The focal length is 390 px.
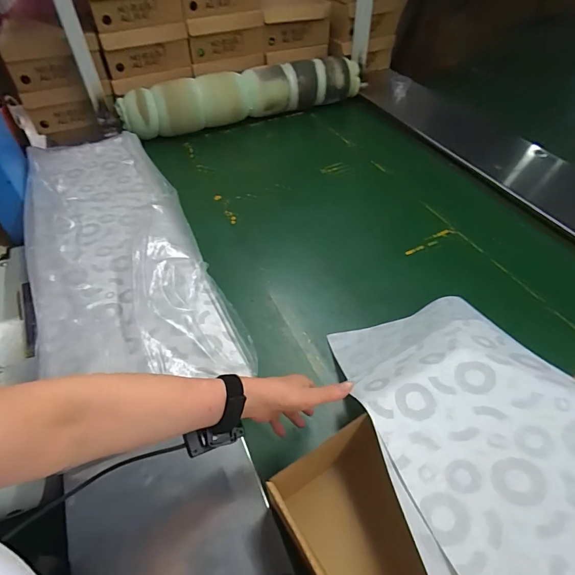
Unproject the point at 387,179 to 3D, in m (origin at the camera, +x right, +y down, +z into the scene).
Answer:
(0.272, -0.295, 1.071)

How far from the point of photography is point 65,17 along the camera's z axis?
3.241 ft

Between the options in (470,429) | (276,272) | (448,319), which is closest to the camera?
(470,429)

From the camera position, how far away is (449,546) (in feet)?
1.28

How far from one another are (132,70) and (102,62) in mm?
81

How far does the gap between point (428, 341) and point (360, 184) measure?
58.5 centimetres

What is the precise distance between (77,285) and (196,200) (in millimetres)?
403

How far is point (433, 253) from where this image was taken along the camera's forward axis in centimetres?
85.5

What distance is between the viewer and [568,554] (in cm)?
35.3

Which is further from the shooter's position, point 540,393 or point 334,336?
point 334,336

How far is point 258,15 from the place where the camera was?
1.25 m

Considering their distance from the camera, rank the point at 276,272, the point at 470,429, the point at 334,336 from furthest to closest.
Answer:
the point at 276,272, the point at 334,336, the point at 470,429

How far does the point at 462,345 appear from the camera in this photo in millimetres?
558

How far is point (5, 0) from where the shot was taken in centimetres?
128.1

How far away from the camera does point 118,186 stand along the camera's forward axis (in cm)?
96.0

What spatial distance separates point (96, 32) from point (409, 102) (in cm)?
104.0

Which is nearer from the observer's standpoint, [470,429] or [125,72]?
[470,429]

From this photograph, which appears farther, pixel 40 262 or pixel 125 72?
pixel 125 72

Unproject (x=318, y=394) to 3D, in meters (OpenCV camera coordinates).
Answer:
(0.037, 0.127, 0.468)

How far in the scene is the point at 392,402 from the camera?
490mm

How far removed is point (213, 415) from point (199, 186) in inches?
30.53

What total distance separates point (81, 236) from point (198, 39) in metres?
0.77

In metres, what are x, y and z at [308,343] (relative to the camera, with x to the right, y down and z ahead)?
(0.037, 0.100, 0.696)
